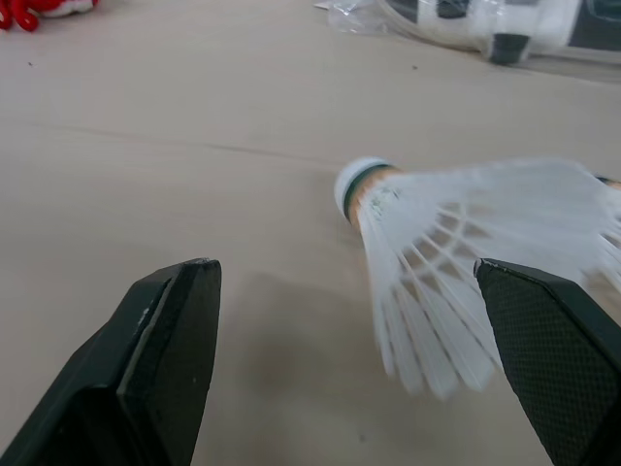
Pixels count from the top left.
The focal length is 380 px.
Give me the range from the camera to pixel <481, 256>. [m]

0.129 m.

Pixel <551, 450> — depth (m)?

0.071 m.

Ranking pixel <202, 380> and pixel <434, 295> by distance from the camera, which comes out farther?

Pixel <434, 295>.

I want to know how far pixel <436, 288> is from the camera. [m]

0.115 m.

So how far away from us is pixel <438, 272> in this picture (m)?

0.119 m.

